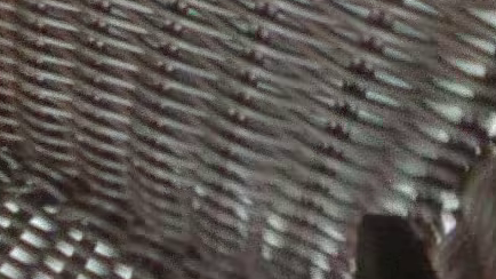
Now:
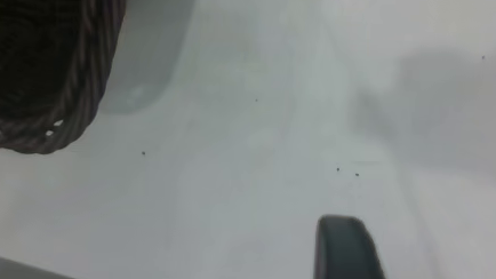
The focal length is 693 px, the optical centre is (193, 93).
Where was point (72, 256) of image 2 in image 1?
out of view
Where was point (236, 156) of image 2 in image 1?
out of view
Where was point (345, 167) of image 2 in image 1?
out of view
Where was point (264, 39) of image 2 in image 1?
out of view
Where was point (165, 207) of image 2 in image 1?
out of view
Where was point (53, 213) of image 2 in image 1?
out of view
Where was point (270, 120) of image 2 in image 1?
out of view
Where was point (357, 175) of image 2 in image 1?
out of view
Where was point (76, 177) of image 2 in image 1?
out of view
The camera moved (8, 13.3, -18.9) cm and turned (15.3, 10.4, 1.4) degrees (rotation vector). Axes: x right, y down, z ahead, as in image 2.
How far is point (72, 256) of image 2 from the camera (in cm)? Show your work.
Same point in image 1: out of view, so can't triangulate
Depth ~ 40.1 cm
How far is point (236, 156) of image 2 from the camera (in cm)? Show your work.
Same point in image 1: out of view, so can't triangulate
Depth ~ 36.6 cm
